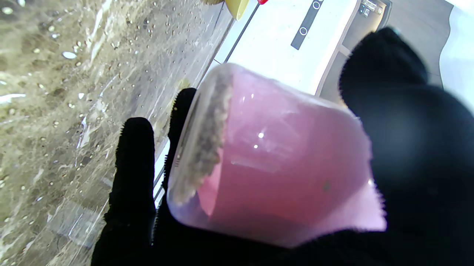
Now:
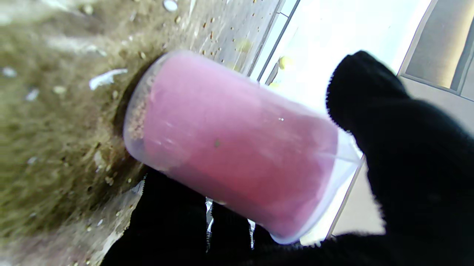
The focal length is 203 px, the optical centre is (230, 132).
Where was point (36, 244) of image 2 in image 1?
out of view
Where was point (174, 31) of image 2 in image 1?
[75, 71]
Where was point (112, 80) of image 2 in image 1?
[9, 101]
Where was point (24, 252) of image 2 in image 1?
out of view
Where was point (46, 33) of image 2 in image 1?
out of view
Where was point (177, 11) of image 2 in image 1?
[77, 58]
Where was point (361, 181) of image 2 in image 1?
hidden
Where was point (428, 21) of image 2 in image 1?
[325, 80]
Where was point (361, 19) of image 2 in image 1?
[278, 73]
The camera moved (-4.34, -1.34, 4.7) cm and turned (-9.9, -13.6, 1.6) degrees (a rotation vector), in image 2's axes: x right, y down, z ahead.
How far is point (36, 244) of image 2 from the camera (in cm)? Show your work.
Match in image 1: out of view, so can't triangulate
Depth by eye ≈ 7.1 cm
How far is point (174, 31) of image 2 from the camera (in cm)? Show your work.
Match in image 1: (75, 71)
Lens distortion: small
Corrected for the turn = (75, 71) rotated by (9.9, 13.6, -1.6) degrees = (132, 45)
Shift in x = 132 − 174 = -42 px
Pixels from centre = 132 − 230 = -98 px
Depth = (focal length × move right − pixels from centre × move ahead) ÷ shift = (203 × (-4.34) − (-98) × 4.7) ÷ (-42) = (-881.02 − (-460.6)) ÷ (-42) = -420.42 ÷ (-42) = 10.0 cm
